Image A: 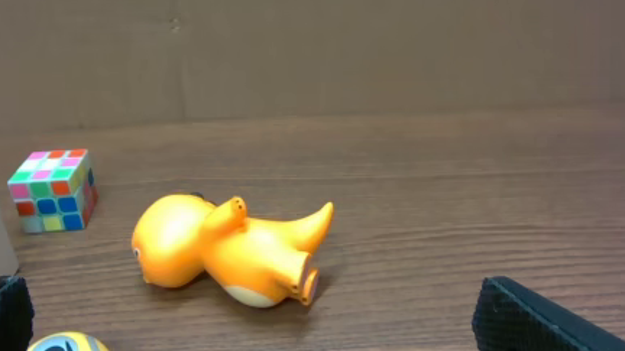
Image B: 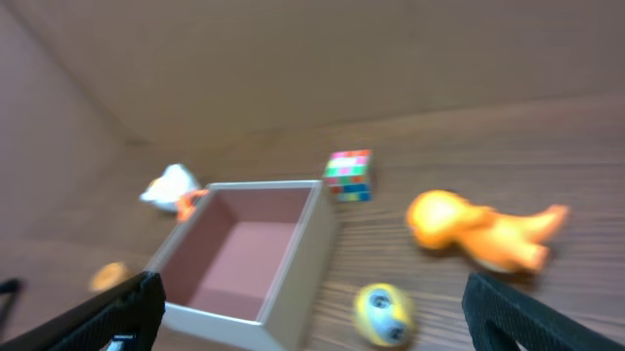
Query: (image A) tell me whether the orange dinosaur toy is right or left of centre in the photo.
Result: Left
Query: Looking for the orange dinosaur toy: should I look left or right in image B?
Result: Right
